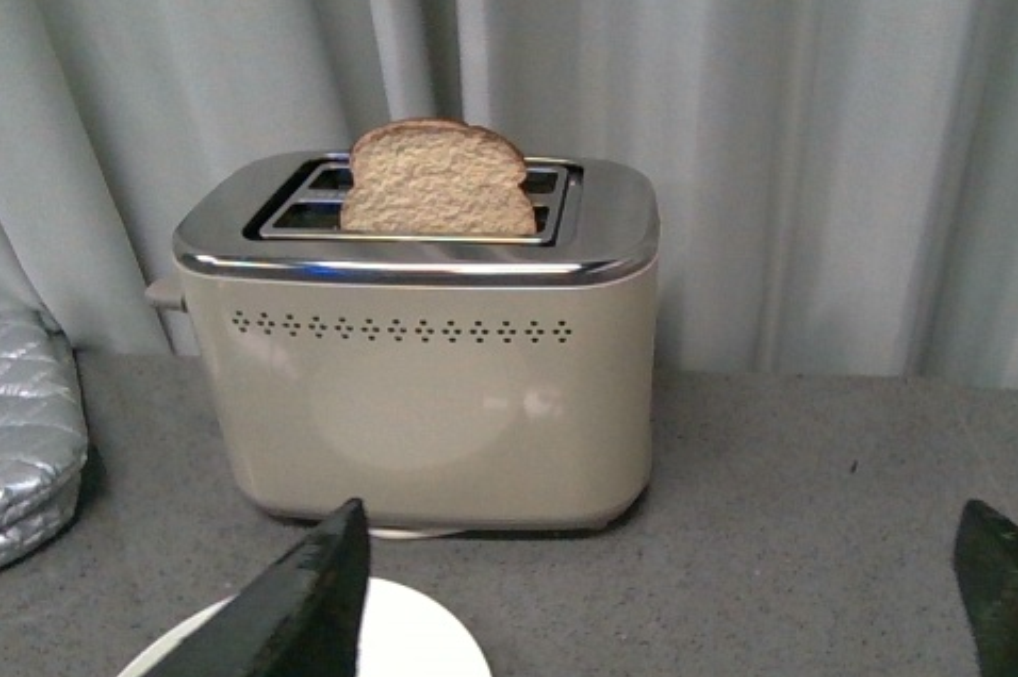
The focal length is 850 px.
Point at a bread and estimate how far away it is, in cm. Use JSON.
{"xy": [439, 179], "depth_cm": 43.7}
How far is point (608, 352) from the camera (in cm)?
42.4
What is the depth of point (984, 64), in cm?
54.0
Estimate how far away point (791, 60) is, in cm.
56.7
